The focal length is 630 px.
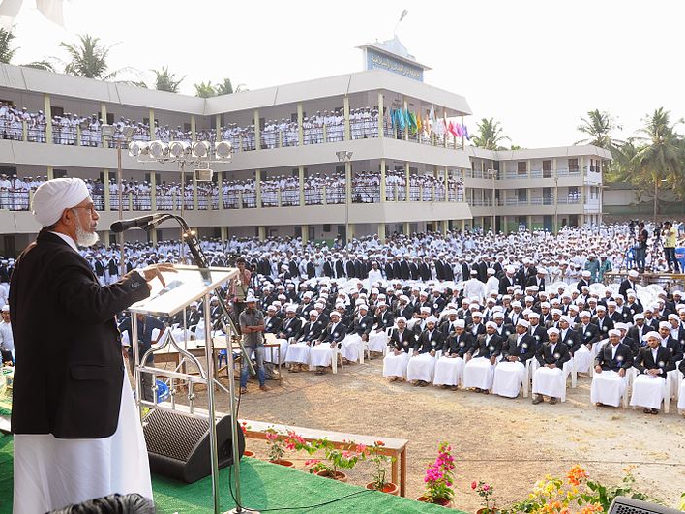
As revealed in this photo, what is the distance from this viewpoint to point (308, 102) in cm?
3200

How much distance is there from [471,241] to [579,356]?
19400 mm

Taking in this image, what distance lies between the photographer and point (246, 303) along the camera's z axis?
11238 mm

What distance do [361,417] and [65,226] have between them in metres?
7.00

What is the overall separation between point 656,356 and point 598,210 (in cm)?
4137

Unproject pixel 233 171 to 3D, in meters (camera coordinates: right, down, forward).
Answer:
(-6.09, -4.77, 35.31)

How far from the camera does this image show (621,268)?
2217cm

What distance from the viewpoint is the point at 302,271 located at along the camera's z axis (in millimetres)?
23432

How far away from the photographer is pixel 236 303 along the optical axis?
1185 cm

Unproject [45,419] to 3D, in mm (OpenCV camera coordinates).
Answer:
(-1260, 691, 2700)

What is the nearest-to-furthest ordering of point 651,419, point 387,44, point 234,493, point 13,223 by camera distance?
point 234,493
point 651,419
point 13,223
point 387,44

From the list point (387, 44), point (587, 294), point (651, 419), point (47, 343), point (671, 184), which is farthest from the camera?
point (671, 184)

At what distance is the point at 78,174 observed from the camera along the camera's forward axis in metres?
30.0

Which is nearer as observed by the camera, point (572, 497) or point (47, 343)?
point (47, 343)

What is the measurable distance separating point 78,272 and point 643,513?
2507 millimetres

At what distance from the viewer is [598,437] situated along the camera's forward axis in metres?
8.05

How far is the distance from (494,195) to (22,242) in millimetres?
32788

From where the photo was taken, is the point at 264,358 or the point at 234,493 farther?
the point at 264,358

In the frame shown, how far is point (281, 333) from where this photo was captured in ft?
43.2

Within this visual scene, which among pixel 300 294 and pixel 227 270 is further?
pixel 300 294

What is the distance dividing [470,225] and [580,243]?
11.0 metres

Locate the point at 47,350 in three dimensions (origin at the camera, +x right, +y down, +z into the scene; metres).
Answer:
(-1.26, 0.40, 2.71)

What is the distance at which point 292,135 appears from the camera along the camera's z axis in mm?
31629
